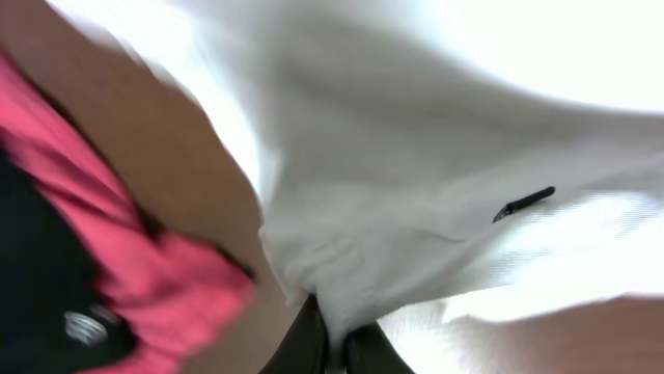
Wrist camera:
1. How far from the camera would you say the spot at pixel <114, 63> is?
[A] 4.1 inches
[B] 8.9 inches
[B]
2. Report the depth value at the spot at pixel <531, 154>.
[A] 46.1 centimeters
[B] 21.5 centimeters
[B]
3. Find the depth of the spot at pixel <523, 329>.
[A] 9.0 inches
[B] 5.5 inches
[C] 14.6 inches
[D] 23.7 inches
[A]
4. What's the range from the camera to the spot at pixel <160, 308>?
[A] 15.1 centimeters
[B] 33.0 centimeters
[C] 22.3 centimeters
[C]
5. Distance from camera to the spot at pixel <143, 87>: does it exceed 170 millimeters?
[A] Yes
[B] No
[A]
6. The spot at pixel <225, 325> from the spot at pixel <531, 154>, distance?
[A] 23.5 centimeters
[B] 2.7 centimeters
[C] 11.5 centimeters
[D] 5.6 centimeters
[A]
